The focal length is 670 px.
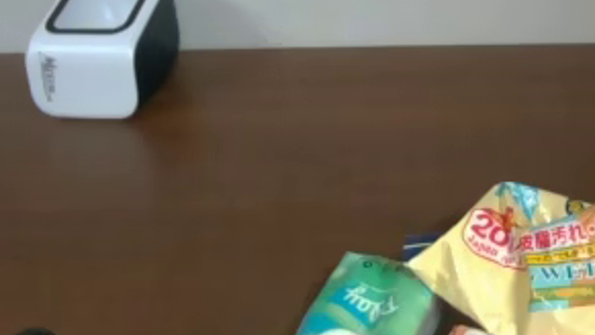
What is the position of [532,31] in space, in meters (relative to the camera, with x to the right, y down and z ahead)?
(0.218, -0.126, 0.587)

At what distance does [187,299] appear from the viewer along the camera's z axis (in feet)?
1.191

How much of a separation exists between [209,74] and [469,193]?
0.284 m

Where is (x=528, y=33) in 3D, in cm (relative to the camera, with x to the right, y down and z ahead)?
(21.5, -12.4, 58.9)

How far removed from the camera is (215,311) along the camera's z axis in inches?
13.90

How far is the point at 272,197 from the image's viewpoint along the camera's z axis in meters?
0.432

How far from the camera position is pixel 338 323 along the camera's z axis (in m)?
0.295

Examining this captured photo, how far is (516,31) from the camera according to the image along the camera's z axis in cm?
59.0

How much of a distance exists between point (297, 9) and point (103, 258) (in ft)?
1.031

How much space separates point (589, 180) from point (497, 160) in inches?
2.42

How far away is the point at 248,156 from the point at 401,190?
116mm

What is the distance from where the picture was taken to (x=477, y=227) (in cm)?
29.5

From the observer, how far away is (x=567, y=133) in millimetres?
459

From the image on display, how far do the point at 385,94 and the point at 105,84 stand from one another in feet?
0.716

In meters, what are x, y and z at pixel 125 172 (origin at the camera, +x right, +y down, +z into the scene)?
(-0.116, 0.003, 0.475)

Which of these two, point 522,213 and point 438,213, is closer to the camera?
point 522,213

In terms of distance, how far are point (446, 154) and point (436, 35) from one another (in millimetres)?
194

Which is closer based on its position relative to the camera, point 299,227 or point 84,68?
point 299,227

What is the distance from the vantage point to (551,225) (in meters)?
0.282

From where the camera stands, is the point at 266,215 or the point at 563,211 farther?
the point at 266,215

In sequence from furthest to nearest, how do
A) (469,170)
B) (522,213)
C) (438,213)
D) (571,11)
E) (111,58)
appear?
(571,11) → (111,58) → (469,170) → (438,213) → (522,213)

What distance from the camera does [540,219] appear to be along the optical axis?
1.011ft

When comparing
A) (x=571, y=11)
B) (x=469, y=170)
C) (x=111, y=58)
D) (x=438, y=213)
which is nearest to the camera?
(x=438, y=213)
